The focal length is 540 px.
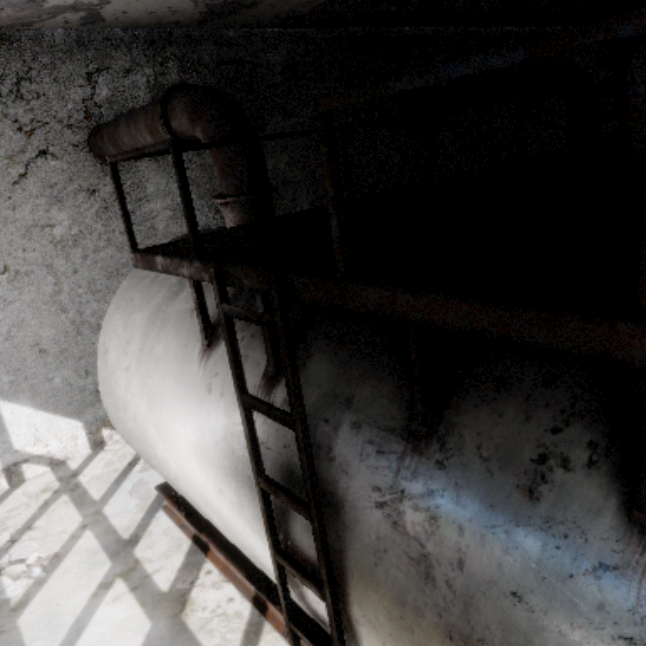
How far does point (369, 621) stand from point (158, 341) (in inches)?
134

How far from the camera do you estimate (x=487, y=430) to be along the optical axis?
2.61 meters

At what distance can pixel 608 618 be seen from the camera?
2039mm

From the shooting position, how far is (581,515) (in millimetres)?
2192

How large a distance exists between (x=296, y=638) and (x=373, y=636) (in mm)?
1083

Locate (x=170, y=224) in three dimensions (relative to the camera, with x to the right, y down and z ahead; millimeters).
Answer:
(-2858, -1828, 9937)

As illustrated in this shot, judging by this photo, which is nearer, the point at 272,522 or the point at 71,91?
the point at 272,522

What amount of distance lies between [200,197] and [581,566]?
30.8 feet

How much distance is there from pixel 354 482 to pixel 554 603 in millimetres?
1203

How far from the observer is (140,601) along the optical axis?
6.03m

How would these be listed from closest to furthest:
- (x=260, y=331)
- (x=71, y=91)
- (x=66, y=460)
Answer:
(x=260, y=331) → (x=71, y=91) → (x=66, y=460)

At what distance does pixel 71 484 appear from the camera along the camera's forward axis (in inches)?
340

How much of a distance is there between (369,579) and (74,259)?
787cm

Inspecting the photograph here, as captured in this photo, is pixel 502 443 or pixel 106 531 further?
pixel 106 531

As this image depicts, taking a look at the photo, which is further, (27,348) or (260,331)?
(27,348)

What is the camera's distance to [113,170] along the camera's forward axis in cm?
405

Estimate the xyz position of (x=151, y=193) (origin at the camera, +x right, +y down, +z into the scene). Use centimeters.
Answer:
(-311, -232, 964)

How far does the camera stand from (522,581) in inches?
90.5

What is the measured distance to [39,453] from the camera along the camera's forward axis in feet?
29.7

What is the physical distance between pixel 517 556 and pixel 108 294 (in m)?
8.60

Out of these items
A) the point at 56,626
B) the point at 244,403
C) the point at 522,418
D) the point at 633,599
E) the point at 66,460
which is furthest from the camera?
the point at 66,460

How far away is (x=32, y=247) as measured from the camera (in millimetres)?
8533

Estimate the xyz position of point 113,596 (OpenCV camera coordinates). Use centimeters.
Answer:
(-246, 321, 616)
